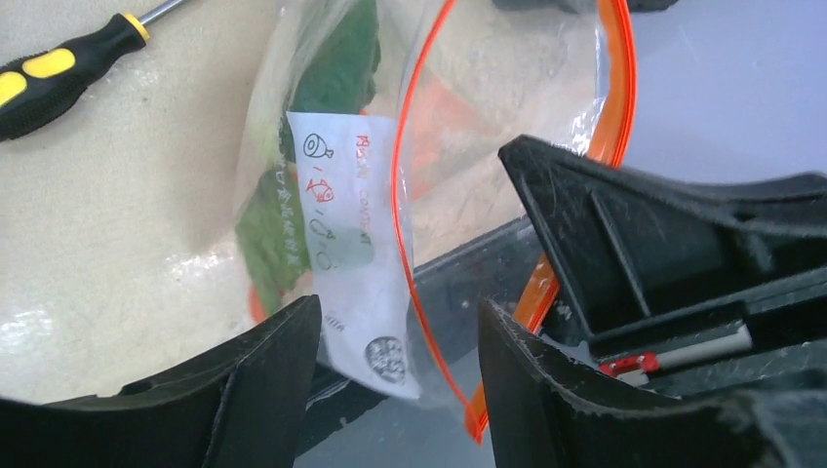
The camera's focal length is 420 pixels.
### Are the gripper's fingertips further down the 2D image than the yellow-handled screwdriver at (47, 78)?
Yes.

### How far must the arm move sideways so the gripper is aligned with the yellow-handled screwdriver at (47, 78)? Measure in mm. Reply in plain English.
Measured sideways from the fingers, the position of the yellow-handled screwdriver at (47, 78) is 190 millimetres to the left.

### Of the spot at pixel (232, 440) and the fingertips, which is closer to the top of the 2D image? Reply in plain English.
The fingertips are closer to the top edge than the spot at pixel (232, 440).

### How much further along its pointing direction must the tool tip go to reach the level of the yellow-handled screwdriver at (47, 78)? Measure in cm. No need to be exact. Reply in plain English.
The along-axis distance from the fingertips to the yellow-handled screwdriver at (47, 78) works out to 13 centimetres.

